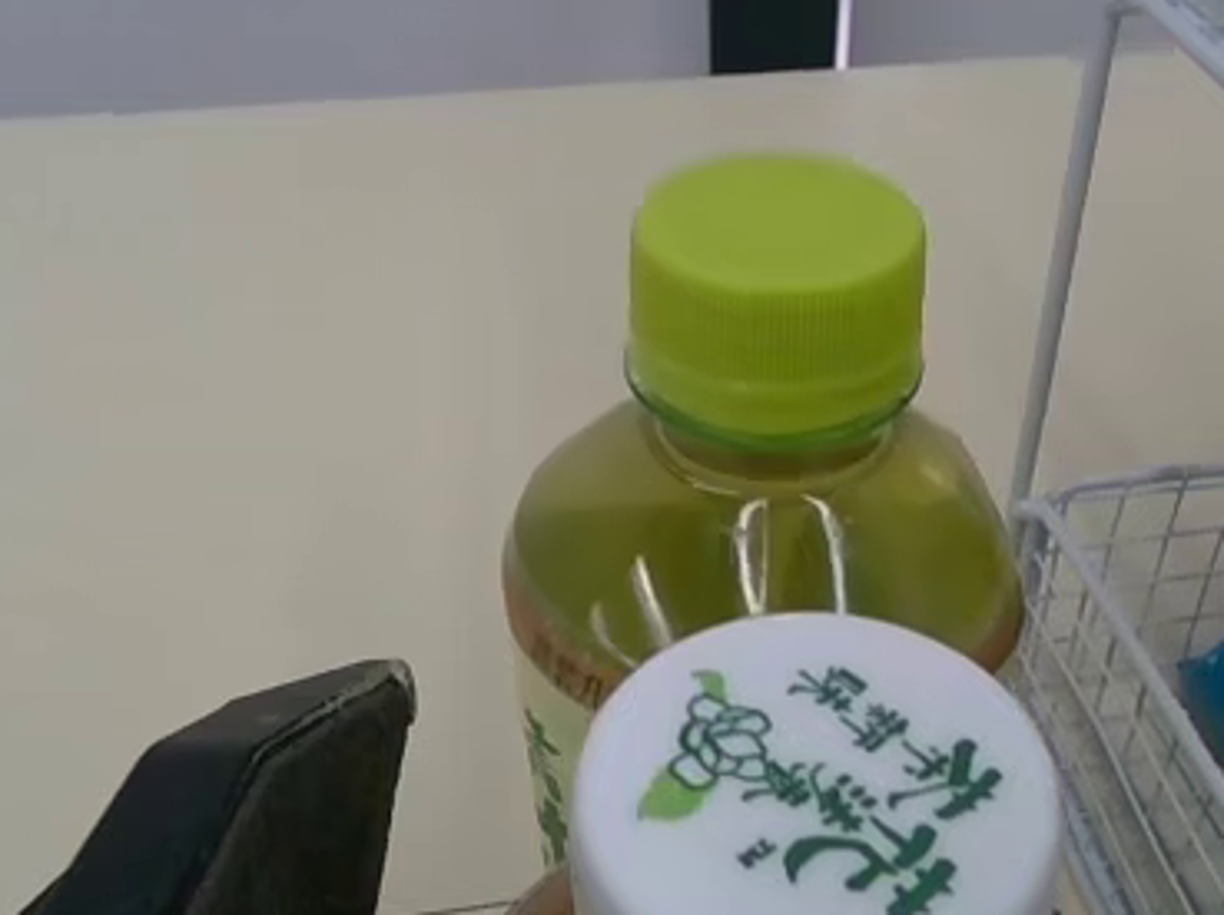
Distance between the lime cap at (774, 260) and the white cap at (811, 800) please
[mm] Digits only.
64
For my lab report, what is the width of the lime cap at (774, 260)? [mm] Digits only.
28
